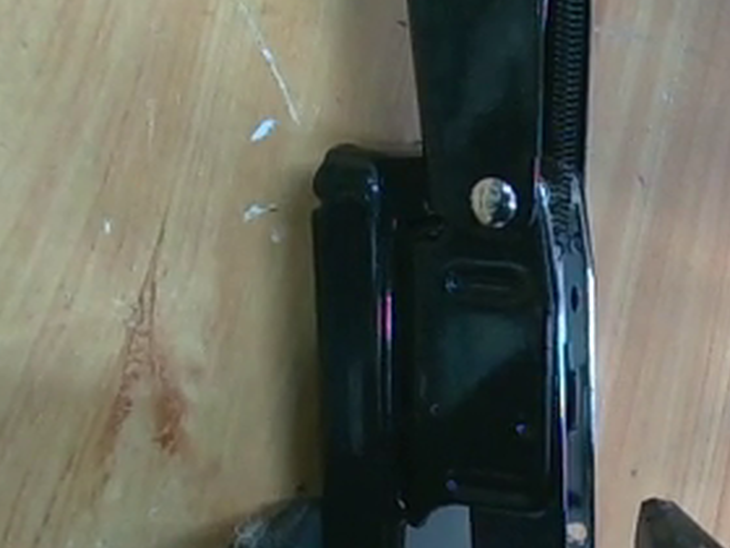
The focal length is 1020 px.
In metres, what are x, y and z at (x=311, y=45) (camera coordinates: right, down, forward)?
(-0.007, -0.031, 0.146)

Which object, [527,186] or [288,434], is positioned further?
[288,434]

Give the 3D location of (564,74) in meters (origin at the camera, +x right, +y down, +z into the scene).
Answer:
(0.025, -0.024, 0.126)

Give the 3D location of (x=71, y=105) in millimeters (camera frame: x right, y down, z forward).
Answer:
(-33, -19, 126)

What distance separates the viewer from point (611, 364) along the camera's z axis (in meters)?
0.196

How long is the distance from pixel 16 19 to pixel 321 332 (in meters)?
0.051

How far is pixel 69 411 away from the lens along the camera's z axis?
12.9 centimetres

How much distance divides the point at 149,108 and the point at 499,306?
0.049m

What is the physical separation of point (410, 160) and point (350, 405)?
1.32 inches

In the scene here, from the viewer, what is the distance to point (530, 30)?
0.403ft

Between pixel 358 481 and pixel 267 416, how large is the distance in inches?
0.67

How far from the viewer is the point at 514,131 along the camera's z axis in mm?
125

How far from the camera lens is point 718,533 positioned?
23.0 centimetres

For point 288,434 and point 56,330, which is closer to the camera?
point 56,330

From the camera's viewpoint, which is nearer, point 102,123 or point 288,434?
point 102,123

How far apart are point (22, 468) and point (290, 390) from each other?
38mm

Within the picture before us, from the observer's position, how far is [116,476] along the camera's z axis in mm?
134

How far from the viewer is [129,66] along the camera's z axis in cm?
13.0

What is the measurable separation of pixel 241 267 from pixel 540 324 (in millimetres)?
42

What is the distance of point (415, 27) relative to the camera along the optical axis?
128 millimetres

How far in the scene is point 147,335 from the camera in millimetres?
134
